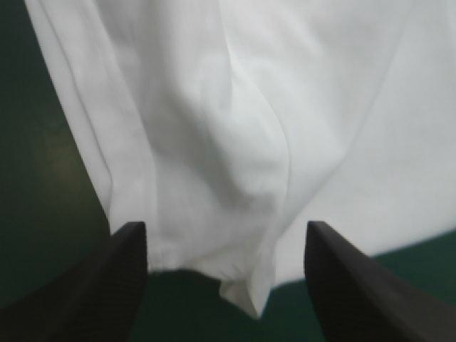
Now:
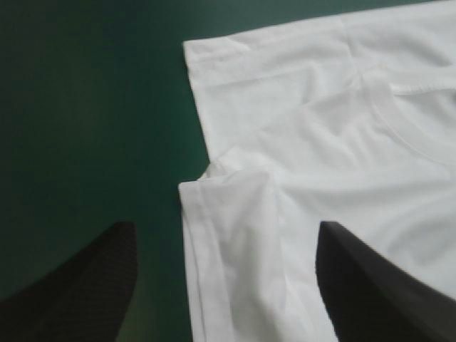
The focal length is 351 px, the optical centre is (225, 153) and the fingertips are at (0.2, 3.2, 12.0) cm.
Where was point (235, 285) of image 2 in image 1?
[140, 81]
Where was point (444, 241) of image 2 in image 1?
out of view
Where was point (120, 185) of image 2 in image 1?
out of view
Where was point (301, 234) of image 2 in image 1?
out of view
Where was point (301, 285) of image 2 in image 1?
[260, 63]
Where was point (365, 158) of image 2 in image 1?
out of view
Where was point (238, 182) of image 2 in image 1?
out of view
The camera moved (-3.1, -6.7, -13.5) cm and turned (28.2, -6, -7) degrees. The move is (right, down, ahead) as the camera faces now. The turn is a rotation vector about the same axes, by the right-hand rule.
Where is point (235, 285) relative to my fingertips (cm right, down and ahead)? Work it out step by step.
Match in image 1: (140, 81)
Lens distortion: small
Corrected for the turn = (140, 81) rotated by (-28.2, 6, 7) degrees = (176, 249)
Disparity in x = 176 - 235 = -59 px
Pixels from centre = 176 - 225 = -49 px
Depth = (focal length × move right - pixels from centre × move ahead) / disparity = (351 × (-3.1) - (-49) × (-13.5)) / (-59) = (-1088.1 - 661.5) / (-59) = -1749.6 / (-59) = 29.7 cm
Right of the camera = (x - centre x) × depth / focal length = (235 - 225) × 29.7 / 351 = 0.8 cm
Down from the camera = (y - centre y) × depth / focal length = (285 - 153) × 29.7 / 351 = 11.2 cm
From the fingertips = (right, down, depth) - fingertips = (0.8, 11.2, 29.7) - (0.2, 3.2, 12.0) = (0.6, 8.0, 17.7) cm
Would the fingertips close on that exact spot? no
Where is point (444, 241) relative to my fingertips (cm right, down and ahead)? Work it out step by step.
Match in image 1: out of view, so can't triangulate
Depth ≈ 30.5 cm
Right of the camera ≈ 18.8 cm
Down from the camera ≈ 7.5 cm
From the fingertips = (right, down, depth) - fingertips = (18.8, 7.5, 30.5) - (0.2, 3.2, 12.0) = (18.6, 4.3, 18.5) cm
Would the fingertips close on that exact spot? no
